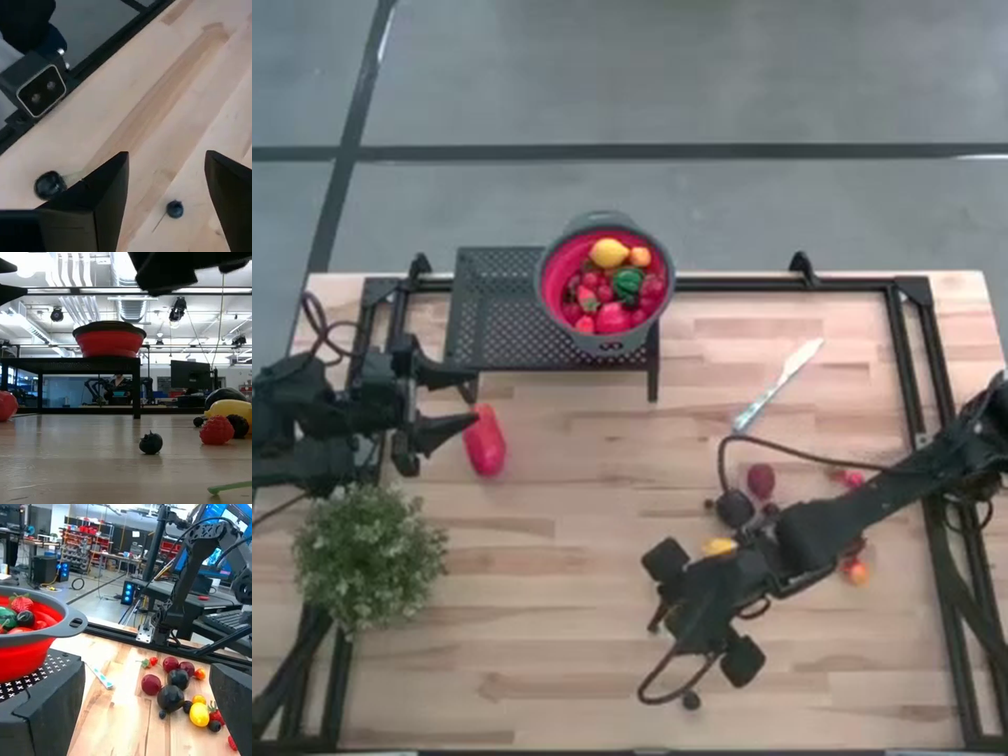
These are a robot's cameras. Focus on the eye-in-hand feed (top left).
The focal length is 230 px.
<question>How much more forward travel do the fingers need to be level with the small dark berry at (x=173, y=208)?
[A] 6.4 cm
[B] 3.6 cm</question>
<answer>[A]</answer>
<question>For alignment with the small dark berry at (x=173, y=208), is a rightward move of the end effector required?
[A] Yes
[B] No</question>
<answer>[A]</answer>
